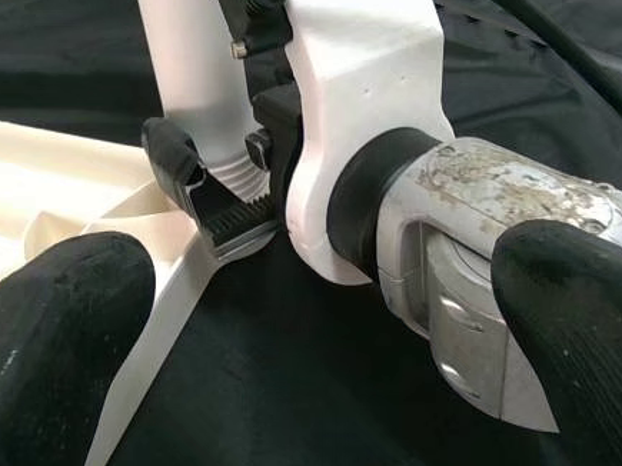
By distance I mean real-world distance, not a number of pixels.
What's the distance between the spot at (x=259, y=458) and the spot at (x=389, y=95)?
about 5.4 in

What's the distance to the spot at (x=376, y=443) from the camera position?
about 8.5 in

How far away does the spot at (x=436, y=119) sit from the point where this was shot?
about 7.0 in

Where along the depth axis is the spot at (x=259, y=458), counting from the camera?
about 8.5 in

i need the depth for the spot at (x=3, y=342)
about 2.5 in

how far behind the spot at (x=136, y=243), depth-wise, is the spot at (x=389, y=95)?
about 2.7 in

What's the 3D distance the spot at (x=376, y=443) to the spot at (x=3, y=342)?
about 6.9 in

